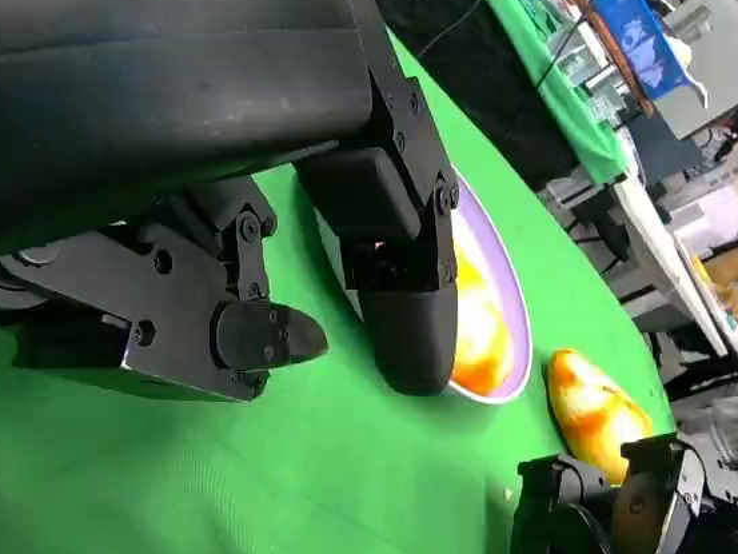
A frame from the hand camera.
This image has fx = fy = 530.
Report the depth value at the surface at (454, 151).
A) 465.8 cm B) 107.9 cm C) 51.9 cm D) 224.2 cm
C) 51.9 cm
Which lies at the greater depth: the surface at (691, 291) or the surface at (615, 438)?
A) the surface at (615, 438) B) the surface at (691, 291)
B) the surface at (691, 291)
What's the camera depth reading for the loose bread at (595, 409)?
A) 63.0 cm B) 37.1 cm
B) 37.1 cm
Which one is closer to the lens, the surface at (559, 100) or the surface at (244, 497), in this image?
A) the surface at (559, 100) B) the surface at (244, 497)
B) the surface at (244, 497)
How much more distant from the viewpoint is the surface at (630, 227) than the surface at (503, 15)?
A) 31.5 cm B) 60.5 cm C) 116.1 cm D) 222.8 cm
A) 31.5 cm
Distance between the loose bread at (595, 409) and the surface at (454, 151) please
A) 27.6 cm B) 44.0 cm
A) 27.6 cm
